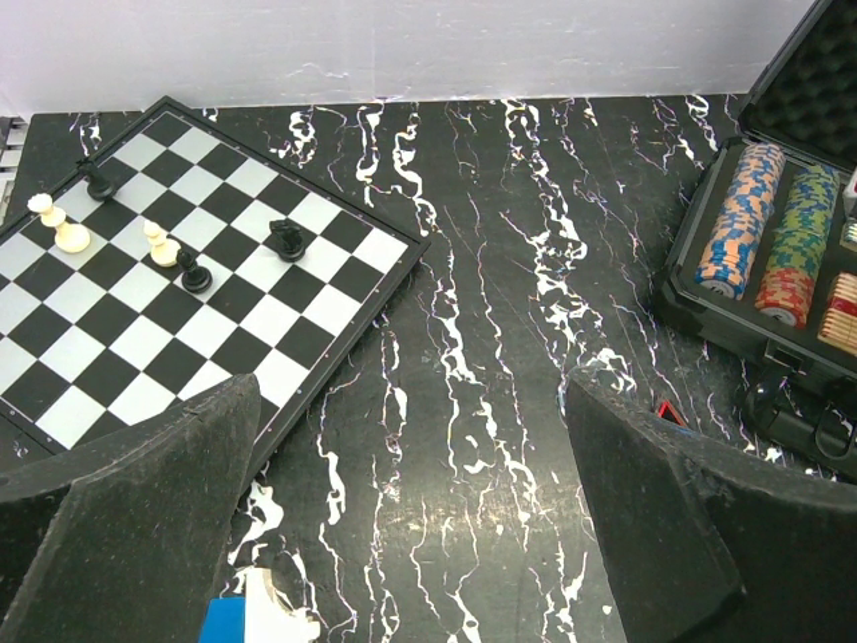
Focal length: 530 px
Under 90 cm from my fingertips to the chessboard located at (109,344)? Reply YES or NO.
YES.
